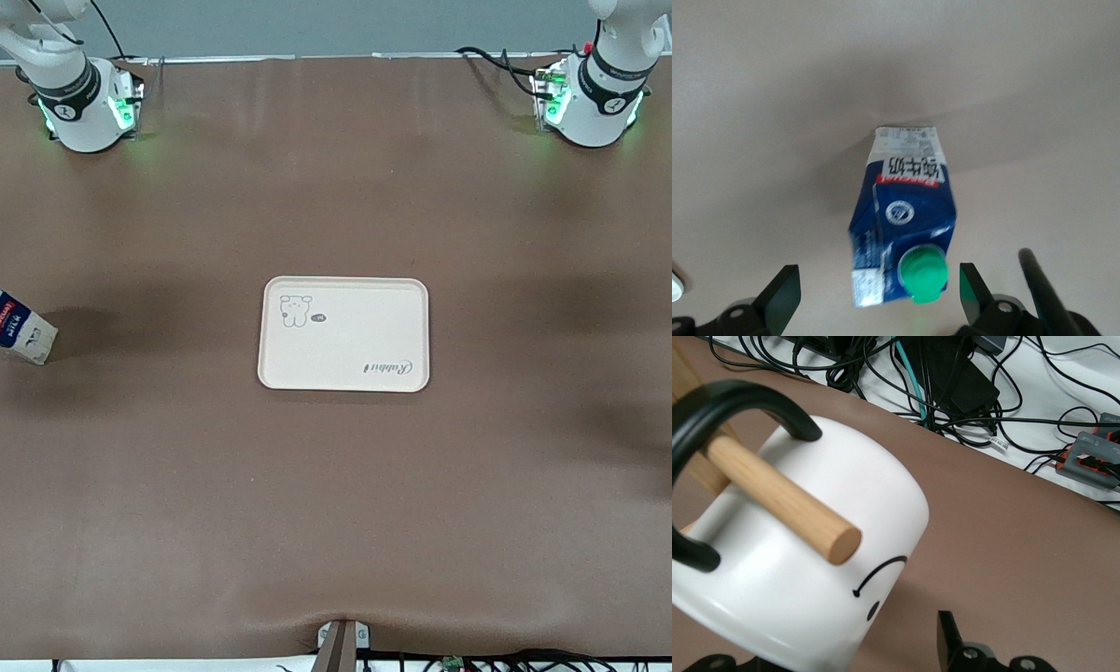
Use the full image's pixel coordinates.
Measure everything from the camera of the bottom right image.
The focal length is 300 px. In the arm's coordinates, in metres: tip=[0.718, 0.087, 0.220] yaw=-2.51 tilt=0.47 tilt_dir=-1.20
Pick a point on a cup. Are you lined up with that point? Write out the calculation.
Cup: pixel (804, 564)
Going straight down, the gripper lands at: (869, 635)
Error right in the image ≈ -0.030 m
Error up in the image ≈ 0.022 m
Image right, in the arm's axes = (cos(yaw), sin(yaw)) = (cos(-2.51), sin(-2.51)) = (-0.807, -0.590)
Image up, in the arm's axes = (-sin(yaw), cos(yaw)) = (0.590, -0.807)
Move = error right × image right + error up × image up = -0.030 × (-0.807, -0.590) + 0.022 × (0.590, -0.807) = (0.037, 0.000) m
Goal = tip + move = (0.718, 0.087) + (0.037, 0.000) = (0.755, 0.087) m
Distance to move = √(0.037² + 0.000²) = 0.037 m
Lined up (within 0.02 m)? 0.037 ≥ 0.02, so no
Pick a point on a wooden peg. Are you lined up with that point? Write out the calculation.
Wooden peg: pixel (781, 495)
Going straight down, the gripper lands at: (869, 635)
Error right in the image ≈ -0.030 m
Error up in the image ≈ 0.030 m
Image right, in the arm's axes = (cos(yaw), sin(yaw)) = (cos(-2.51), sin(-2.51)) = (-0.807, -0.590)
Image up, in the arm's axes = (-sin(yaw), cos(yaw)) = (0.590, -0.807)
Move = error right × image right + error up × image up = -0.030 × (-0.807, -0.590) + 0.030 × (0.590, -0.807) = (0.042, -0.007) m
Goal = tip + move = (0.718, 0.087) + (0.042, -0.007) = (0.760, 0.080) m
Distance to move = √(0.042² + (-0.007)²) = 0.043 m
Lined up (within 0.02 m)? 0.043 ≥ 0.02, so no
